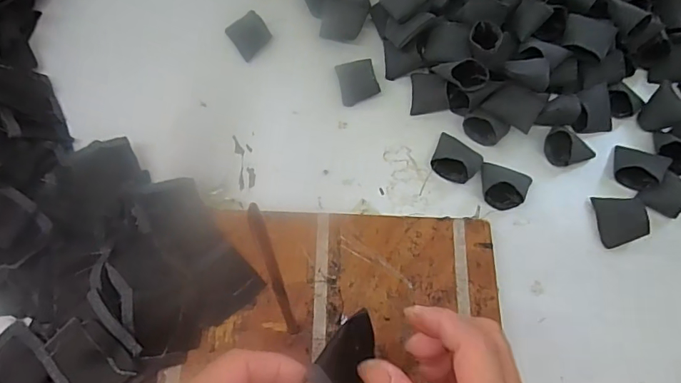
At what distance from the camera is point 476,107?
41.4 cm

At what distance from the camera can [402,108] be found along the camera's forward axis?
430 mm

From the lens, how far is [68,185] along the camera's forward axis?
0.363 meters

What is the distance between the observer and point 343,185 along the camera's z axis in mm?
402

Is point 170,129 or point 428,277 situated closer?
point 428,277

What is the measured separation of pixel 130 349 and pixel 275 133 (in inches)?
8.03

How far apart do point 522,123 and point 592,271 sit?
5.27 inches

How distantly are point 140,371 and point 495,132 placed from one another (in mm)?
329

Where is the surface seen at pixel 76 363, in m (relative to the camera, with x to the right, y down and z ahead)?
(-0.172, 0.112, 0.311)

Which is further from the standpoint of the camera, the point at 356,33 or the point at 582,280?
the point at 356,33

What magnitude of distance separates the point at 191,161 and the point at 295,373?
0.737 feet

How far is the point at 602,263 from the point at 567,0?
0.235 meters

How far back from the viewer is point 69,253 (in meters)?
0.341

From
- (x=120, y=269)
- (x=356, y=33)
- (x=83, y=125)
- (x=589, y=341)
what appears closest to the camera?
(x=120, y=269)

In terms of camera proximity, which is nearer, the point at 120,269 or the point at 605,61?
the point at 120,269

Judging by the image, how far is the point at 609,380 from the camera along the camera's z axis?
0.354m

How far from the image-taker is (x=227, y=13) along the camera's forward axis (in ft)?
1.512

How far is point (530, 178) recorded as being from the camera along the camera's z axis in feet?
1.334

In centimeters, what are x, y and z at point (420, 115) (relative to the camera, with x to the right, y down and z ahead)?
(7.3, -7.0, 42.8)

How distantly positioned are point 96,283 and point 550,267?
13.35 inches

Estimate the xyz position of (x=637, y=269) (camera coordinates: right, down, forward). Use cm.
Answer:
(24.2, 6.4, 38.9)

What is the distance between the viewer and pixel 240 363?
0.215m

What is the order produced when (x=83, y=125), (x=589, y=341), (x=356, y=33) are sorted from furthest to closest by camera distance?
(x=356, y=33)
(x=83, y=125)
(x=589, y=341)
